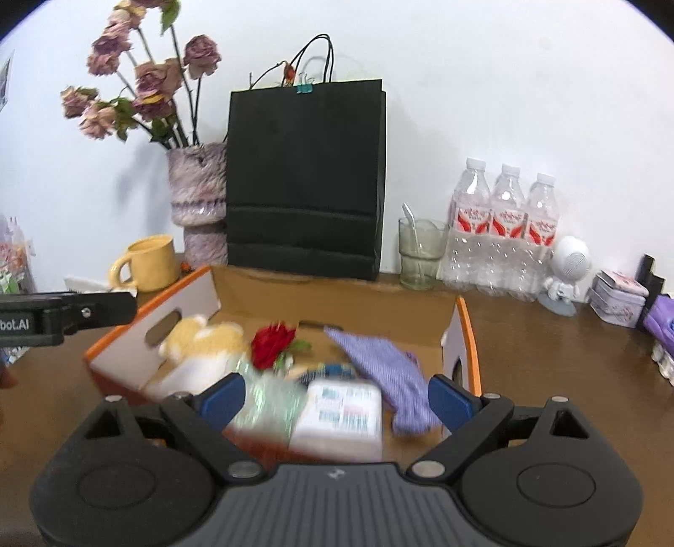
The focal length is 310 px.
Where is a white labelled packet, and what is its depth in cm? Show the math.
Pixel: (341, 411)
Edges: (297, 419), (382, 421)
Apparent size = sqrt((382 - 297)^2 + (421 - 419)^2) = 85 px
Physical size: about 6.2 cm
Depth = focal length * physical size / apparent size = 310 * 6.2 / 85 = 22.6 cm
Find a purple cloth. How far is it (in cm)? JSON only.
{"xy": [387, 365], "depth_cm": 29.2}
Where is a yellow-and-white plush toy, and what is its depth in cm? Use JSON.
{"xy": [202, 341], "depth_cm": 27.5}
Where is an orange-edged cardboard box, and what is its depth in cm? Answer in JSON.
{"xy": [468, 336], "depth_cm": 26.6}
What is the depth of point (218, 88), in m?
0.493
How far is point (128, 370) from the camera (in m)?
0.268
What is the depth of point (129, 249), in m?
0.478
